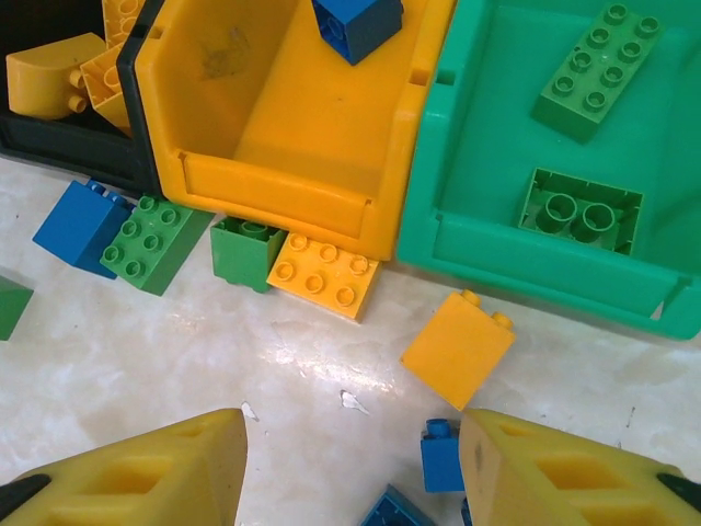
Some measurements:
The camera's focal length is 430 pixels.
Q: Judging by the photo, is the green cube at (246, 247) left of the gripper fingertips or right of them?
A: left
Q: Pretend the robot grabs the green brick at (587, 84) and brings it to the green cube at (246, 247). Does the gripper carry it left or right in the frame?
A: left
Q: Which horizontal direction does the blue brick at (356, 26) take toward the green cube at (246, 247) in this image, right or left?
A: left
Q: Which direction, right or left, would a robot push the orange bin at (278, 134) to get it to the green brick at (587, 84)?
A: right
